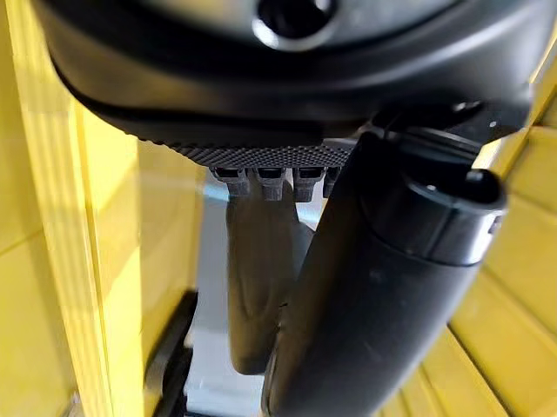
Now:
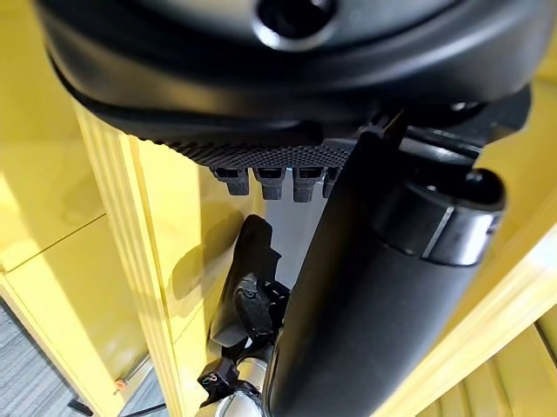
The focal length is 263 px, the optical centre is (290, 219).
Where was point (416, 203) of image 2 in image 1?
on the gripper
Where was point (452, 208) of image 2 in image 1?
on the gripper
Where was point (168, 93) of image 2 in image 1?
on the gripper
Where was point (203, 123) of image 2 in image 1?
on the gripper
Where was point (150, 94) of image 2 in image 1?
on the gripper
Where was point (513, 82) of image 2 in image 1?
on the gripper
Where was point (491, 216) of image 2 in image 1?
on the gripper
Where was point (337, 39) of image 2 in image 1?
on the gripper
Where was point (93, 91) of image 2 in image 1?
on the gripper
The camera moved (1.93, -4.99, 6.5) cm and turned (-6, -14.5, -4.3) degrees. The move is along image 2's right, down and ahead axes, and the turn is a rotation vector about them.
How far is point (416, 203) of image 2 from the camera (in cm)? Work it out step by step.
In image 1: it moves with the camera, so can't triangulate
Depth by eye ~ 5.2 cm
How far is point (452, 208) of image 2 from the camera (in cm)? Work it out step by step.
In image 1: it moves with the camera, so can't triangulate
Depth by eye ~ 5.1 cm
